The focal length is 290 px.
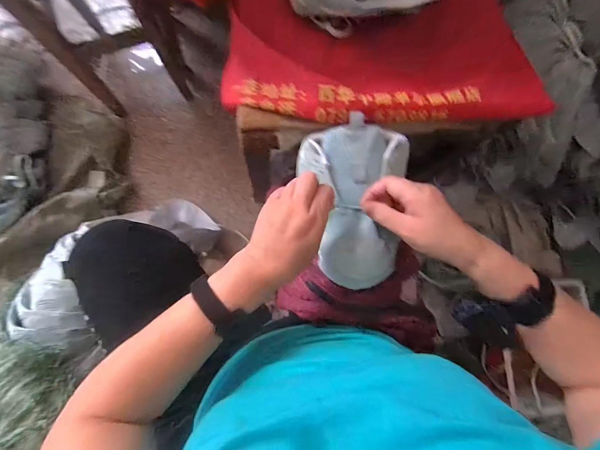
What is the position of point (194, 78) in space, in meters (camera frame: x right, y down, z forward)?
(-0.314, -0.435, 0.872)

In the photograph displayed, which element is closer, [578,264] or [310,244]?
[310,244]

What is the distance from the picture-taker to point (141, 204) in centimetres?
82.8

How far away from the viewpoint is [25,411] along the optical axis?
18.42 inches

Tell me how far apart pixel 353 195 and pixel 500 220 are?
0.641 meters

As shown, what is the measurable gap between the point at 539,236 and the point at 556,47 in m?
0.464

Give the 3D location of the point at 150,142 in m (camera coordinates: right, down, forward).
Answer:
(-0.435, -0.239, 0.850)

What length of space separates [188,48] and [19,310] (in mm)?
758

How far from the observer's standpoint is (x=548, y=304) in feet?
0.985

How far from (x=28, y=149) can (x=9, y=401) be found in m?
0.604

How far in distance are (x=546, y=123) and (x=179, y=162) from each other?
87.4cm

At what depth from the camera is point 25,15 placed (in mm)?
523

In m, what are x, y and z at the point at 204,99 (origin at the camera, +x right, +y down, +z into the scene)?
(-0.285, -0.374, 0.874)

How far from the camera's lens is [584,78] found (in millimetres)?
518

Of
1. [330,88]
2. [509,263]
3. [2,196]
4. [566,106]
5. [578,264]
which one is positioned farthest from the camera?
[578,264]

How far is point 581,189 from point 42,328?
124.0 cm

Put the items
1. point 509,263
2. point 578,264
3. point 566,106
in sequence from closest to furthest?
point 509,263 < point 566,106 < point 578,264

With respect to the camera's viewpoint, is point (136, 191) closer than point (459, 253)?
No

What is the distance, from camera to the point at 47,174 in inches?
31.02

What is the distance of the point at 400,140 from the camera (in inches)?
15.47

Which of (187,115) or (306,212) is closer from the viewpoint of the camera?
(306,212)

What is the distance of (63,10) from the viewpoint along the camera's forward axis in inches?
32.49

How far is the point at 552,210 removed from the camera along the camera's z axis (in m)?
0.838
